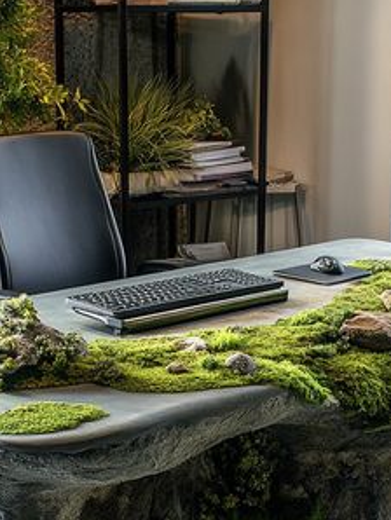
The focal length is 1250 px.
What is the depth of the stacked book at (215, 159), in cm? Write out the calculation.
Opposite edges: (178, 169), (252, 162)
Real span ≈ 29.7 cm
Apparent span = √((252 − 178)² + (169 − 162)²) = 74 px
Distance = focal length × real span / apparent span = 1250 × 29.7 / 74 = 501.7 cm
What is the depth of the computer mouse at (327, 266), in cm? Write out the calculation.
Opposite edges: (309, 264), (344, 270)
Real span ≈ 9.4 cm
Apparent span = √((344 − 309)² + (270 − 264)²) = 36 px
Distance = focal length × real span / apparent span = 1250 × 9.4 / 36 = 326.4 cm
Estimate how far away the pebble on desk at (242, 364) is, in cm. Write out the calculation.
Opposite edges: (224, 364), (256, 364)
Real span ≈ 6.2 cm
Apparent span = 256 − 224 = 32 px
Distance = focal length × real span / apparent span = 1250 × 6.2 / 32 = 242.2 cm
